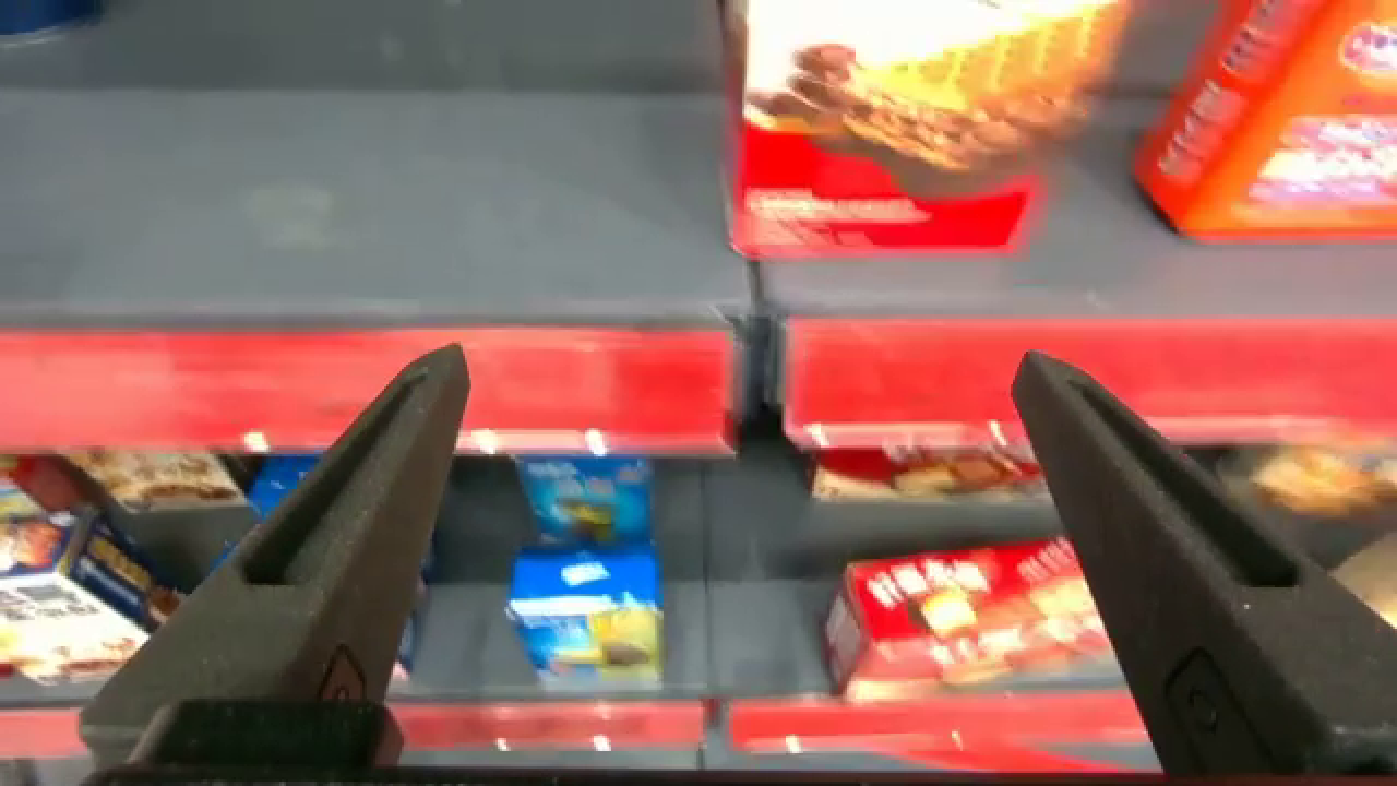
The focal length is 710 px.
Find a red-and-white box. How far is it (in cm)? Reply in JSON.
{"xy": [909, 99], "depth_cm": 20.4}
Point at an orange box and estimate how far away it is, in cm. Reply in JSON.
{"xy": [1269, 153], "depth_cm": 22.8}
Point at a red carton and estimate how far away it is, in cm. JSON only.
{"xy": [952, 618], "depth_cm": 47.7}
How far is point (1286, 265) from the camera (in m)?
0.245
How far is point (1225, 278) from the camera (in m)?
0.240
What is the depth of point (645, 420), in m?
0.246
